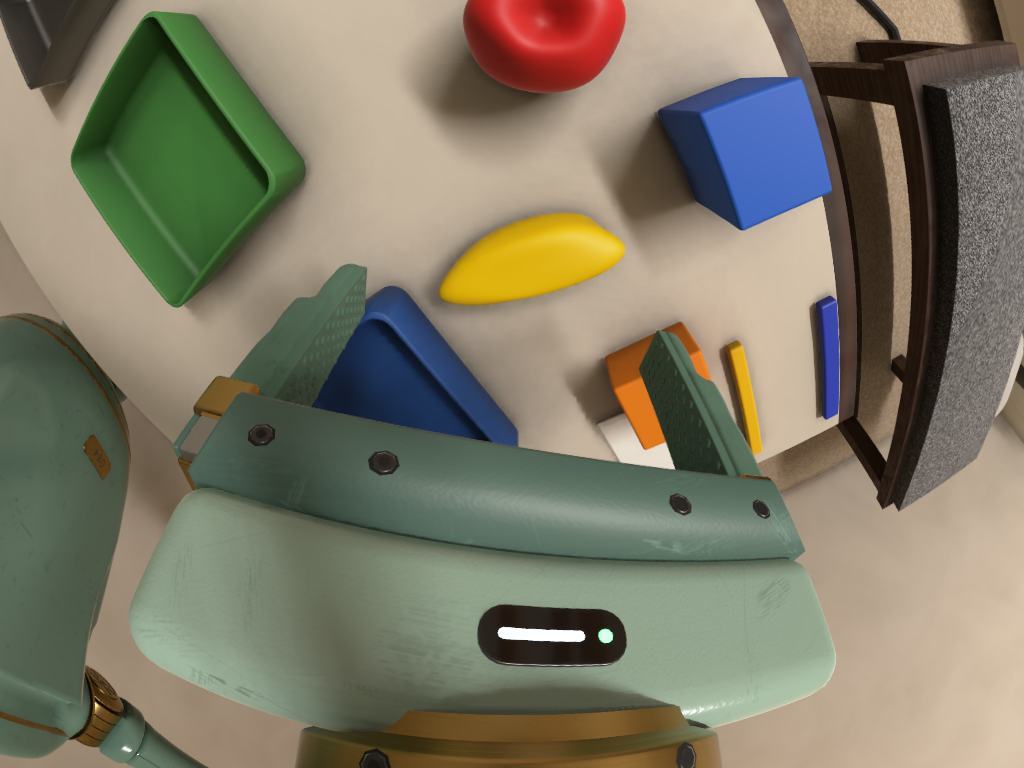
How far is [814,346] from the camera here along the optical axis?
0.222m

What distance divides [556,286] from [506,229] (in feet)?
0.112

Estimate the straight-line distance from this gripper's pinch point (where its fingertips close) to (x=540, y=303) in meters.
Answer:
0.066

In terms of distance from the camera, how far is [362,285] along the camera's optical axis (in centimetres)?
13.6

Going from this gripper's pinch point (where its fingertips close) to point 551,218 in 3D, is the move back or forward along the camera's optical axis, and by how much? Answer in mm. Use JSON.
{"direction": "forward", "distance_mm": 20}

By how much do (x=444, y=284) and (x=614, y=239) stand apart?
0.080 m

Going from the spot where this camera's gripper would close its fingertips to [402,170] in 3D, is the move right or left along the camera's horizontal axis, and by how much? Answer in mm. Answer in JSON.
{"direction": "left", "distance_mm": 51}

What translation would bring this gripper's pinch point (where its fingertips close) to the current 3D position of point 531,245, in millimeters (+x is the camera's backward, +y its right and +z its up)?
(-16, 8, 34)

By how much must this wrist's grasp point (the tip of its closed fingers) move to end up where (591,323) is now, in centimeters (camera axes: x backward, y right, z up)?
(-6.8, 4.3, 0.9)

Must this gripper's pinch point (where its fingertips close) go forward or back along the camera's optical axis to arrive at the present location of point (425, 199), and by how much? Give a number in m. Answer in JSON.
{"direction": "forward", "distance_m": 0.028}

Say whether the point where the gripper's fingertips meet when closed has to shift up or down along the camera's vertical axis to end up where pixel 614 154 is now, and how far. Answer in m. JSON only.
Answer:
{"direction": "up", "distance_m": 0.080}

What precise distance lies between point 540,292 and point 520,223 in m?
0.033

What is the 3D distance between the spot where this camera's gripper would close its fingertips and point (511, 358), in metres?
0.084

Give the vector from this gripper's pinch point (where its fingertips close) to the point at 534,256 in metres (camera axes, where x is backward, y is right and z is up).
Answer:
(-0.019, 0.009, 0.030)

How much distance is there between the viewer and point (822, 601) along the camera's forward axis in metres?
1.130

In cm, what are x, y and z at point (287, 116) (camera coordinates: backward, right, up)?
(-14.8, -10.8, 12.9)

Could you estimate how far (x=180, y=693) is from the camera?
0.909 meters

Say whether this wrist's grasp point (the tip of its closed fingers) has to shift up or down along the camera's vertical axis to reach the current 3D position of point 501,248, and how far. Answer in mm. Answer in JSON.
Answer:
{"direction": "up", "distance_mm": 34}

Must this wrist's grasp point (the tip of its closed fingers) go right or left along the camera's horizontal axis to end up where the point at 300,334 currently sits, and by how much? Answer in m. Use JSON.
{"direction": "left", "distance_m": 0.056}

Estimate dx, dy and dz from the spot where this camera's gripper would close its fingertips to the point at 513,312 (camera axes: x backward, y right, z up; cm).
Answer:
(-6.5, 0.1, 1.4)
